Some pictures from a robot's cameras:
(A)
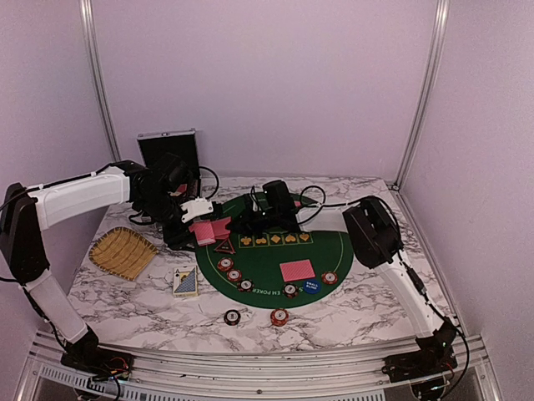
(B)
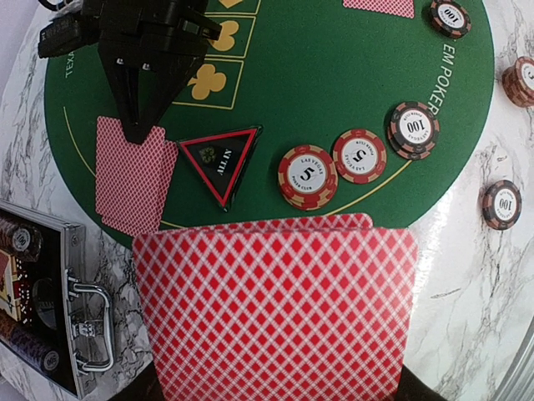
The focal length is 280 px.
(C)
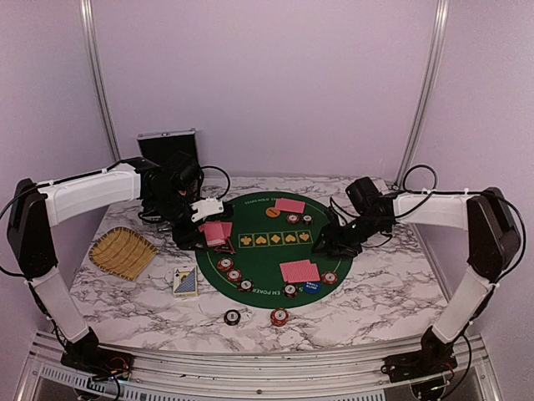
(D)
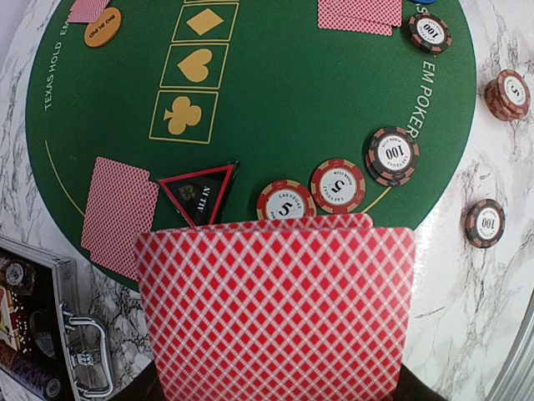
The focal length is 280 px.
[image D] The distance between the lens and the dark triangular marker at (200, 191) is 8 inches.
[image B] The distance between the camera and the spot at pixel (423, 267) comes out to 8 inches.
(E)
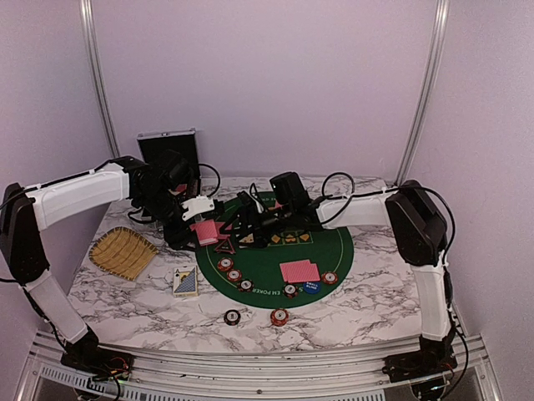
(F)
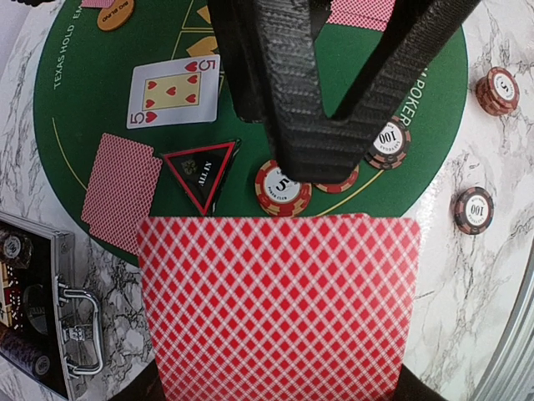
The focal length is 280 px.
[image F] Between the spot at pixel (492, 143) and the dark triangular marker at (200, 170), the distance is 10 inches.
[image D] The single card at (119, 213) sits 9 inches from the camera.
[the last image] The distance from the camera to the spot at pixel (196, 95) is 9 inches.
